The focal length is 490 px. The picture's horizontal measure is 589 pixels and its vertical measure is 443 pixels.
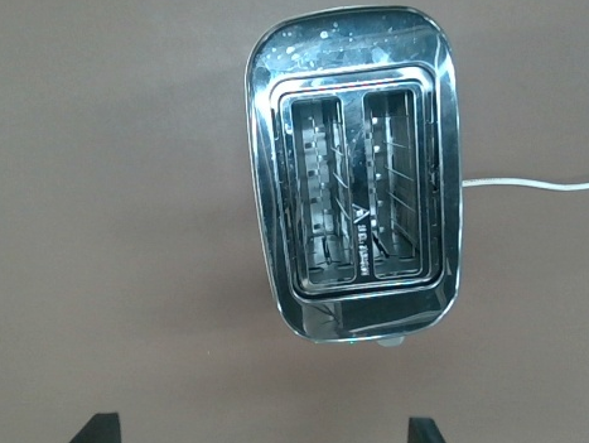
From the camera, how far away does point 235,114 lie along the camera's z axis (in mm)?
534

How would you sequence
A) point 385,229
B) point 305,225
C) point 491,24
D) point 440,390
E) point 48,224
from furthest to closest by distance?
point 440,390
point 48,224
point 491,24
point 385,229
point 305,225

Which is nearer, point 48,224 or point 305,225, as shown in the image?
point 305,225

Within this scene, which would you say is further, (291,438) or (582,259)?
(291,438)

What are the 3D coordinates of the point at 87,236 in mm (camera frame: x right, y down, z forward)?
(-236, 18, 558)

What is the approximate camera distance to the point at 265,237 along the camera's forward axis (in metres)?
0.374

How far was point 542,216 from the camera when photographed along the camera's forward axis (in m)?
0.554

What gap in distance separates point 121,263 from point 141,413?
196 millimetres

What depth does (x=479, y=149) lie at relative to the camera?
54.1cm

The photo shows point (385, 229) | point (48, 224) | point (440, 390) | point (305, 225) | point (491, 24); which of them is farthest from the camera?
point (440, 390)

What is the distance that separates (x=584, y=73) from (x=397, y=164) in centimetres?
28.2

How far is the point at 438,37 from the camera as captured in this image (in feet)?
1.121

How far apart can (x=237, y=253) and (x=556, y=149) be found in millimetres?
376

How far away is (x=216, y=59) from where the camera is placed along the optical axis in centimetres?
52.4

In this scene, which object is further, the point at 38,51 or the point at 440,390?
the point at 440,390

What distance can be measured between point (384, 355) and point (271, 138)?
34.3 centimetres

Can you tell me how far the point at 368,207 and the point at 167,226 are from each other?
275mm

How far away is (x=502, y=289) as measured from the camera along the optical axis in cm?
57.1

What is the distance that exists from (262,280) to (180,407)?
7.73 inches

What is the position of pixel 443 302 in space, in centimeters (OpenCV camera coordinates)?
(11.9, 6.5, 38.5)

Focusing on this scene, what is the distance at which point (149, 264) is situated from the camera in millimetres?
565

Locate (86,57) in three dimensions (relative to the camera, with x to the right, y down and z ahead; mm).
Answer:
(-219, -172, 523)

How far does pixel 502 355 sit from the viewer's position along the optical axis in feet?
1.925
